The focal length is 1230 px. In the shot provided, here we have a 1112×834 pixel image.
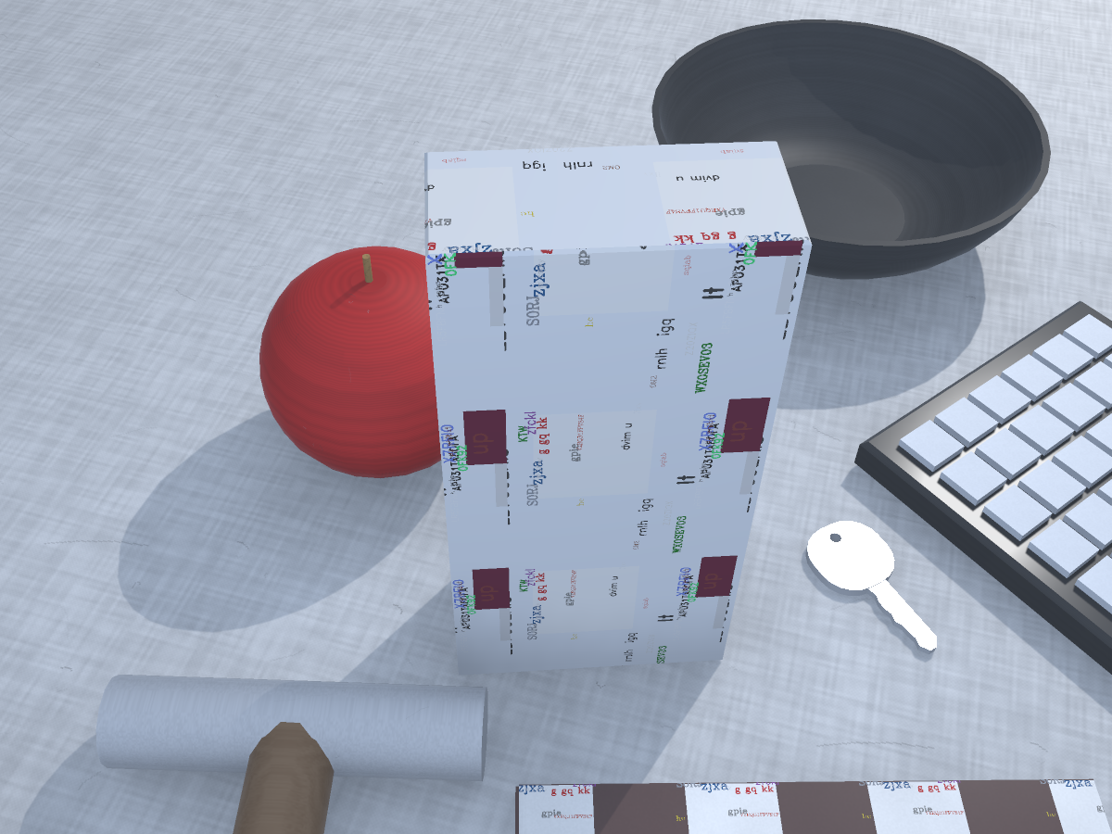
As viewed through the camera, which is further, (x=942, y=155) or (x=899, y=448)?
(x=942, y=155)

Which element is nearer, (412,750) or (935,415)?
(412,750)

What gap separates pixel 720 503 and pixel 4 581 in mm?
245

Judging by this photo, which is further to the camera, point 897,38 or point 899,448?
point 897,38

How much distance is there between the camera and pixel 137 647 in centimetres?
39.6

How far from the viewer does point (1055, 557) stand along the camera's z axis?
1.330 ft

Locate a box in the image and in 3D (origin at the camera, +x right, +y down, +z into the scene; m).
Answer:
(605,391), at (0.012, -0.006, 0.299)

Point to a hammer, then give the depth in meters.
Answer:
[292, 737], 0.348 meters

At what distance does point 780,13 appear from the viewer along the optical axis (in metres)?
0.675

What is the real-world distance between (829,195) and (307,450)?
27.5 cm

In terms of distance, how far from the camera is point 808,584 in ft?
1.369

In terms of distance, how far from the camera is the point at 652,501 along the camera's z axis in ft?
1.092

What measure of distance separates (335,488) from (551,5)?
1.160ft

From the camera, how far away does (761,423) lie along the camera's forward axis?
31.3 cm

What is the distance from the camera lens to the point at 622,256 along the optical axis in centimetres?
26.8

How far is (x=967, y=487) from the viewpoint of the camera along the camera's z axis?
1.395ft

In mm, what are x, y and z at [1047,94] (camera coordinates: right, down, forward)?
(250, -164, 625)

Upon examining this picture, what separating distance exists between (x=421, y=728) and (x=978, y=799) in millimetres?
162

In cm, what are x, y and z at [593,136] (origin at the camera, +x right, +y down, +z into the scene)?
(1.8, -13.5, 59.3)
